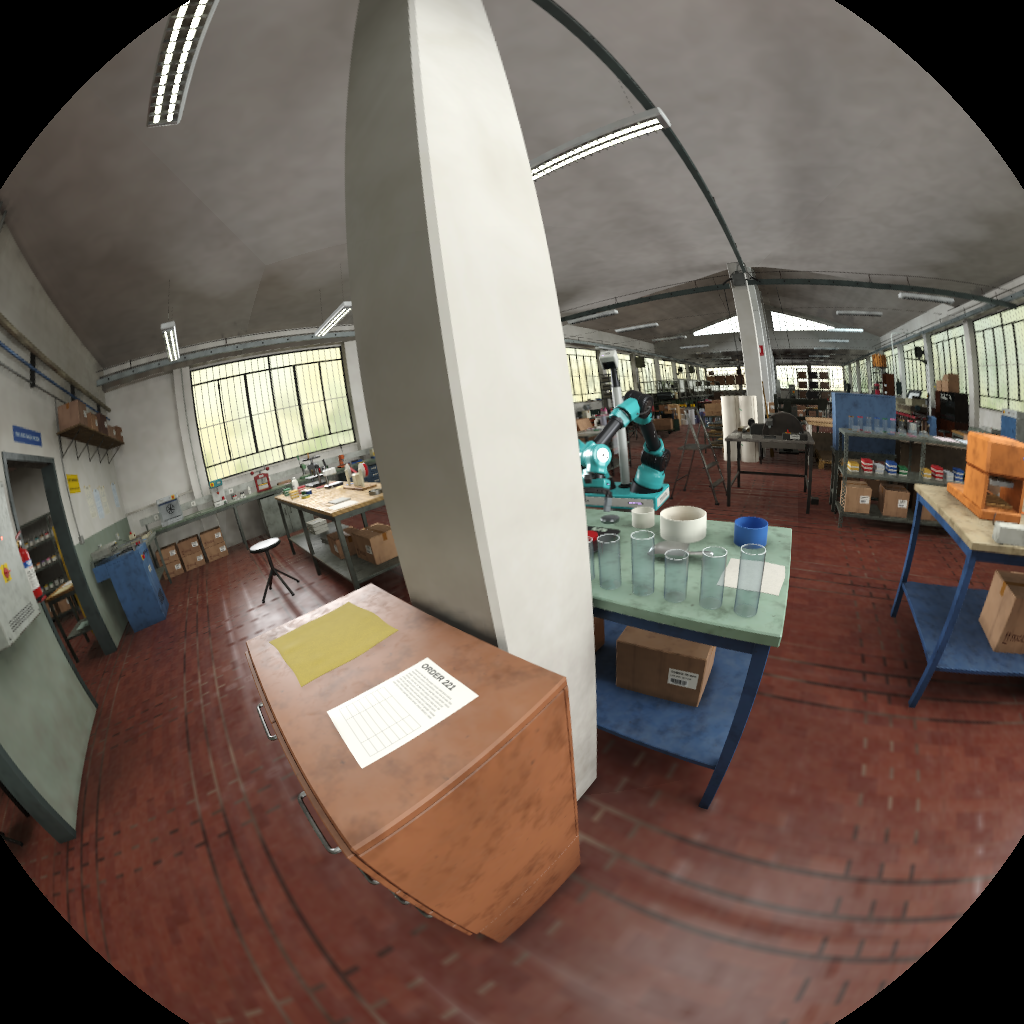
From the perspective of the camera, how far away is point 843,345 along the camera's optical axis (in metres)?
11.656

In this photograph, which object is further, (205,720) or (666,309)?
(666,309)

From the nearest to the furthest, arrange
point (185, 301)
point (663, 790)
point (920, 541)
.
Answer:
1. point (663, 790)
2. point (920, 541)
3. point (185, 301)

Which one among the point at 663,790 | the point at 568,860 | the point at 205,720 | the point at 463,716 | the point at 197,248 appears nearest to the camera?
the point at 463,716

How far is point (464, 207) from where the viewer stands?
1.588 feet

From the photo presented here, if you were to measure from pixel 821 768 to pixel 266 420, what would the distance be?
8.256 meters

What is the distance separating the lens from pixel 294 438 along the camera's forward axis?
6.282 metres

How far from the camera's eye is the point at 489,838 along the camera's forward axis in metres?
0.424

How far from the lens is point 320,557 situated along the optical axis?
3.402 meters

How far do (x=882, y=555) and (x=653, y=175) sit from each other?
4.415 m

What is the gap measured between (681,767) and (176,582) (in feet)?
21.288

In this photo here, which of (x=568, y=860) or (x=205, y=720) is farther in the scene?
(x=205, y=720)

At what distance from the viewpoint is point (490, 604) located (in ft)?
2.091

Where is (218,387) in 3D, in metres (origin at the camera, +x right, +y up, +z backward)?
(-5.416, 2.297, -4.923)

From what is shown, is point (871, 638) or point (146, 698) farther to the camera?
point (146, 698)

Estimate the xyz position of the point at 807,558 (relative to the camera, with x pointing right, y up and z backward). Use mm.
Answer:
(2422, -381, -2288)

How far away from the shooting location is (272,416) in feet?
19.279

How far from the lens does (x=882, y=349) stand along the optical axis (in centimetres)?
906.6

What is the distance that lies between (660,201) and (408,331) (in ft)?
16.014

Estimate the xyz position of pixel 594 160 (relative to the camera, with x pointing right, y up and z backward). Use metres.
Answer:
(0.828, 3.528, -2.380)

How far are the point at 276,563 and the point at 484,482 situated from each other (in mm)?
4809

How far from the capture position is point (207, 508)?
482.6cm

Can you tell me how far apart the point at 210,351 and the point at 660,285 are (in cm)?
925.4
